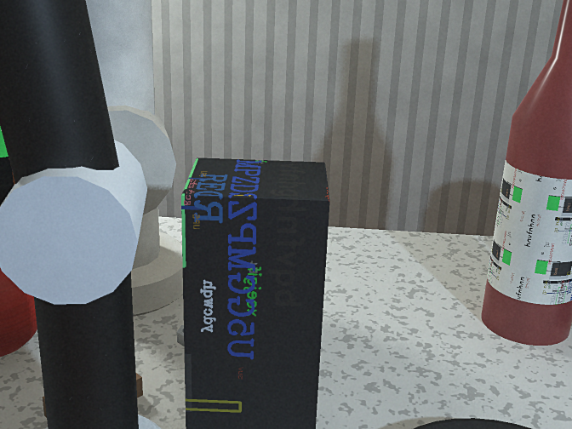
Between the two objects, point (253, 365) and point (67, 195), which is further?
point (253, 365)

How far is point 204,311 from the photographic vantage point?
41.3 cm

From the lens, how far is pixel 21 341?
1.868 ft

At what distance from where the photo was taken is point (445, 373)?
0.588m

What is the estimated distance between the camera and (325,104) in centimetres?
105.8

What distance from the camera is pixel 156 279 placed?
64.7 cm

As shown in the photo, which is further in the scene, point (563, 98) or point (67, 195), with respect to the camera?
point (563, 98)

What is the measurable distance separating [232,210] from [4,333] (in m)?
0.261

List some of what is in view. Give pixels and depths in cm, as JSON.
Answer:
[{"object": "box", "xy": [254, 292], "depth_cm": 40.8}]

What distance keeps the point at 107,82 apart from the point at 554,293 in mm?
404

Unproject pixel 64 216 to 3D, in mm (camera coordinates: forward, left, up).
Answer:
(340, 103, -1)

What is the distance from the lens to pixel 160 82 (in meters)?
1.061

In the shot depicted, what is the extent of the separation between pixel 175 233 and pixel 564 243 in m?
0.413

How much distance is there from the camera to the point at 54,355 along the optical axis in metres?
0.384

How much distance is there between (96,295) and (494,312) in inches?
15.69

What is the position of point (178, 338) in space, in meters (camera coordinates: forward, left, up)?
(0.611, 0.090, -0.103)

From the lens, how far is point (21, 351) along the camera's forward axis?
593 mm
